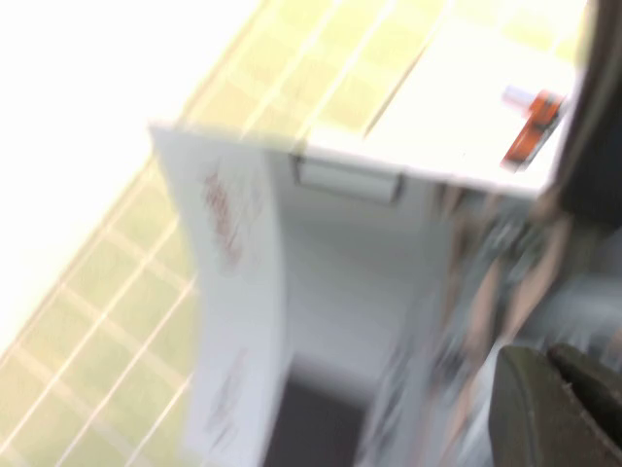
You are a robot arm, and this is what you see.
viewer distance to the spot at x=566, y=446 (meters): 0.076
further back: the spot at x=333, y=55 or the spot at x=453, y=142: spot at x=333, y=55
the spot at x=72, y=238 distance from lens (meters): 0.431
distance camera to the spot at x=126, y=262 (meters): 0.435
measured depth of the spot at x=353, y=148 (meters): 0.425
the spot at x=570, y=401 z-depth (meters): 0.087
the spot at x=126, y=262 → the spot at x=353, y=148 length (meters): 0.186
